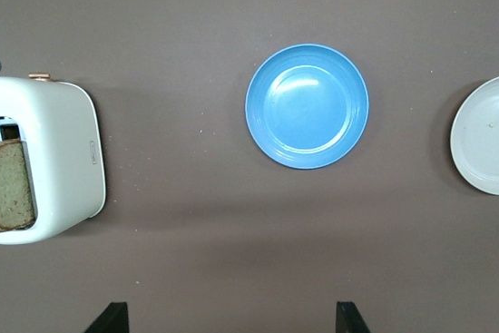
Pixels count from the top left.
Input: Can the hand, opened 10 cm, get around the blue plate? Answer yes or no.
Output: no
Input: So how far away from us is the white toaster in this picture in centimetres? No need to be exact. Just the number.
Output: 46
Input: distance from camera to the blue plate in centimetres? No need to be exact. Just the number.
Output: 58
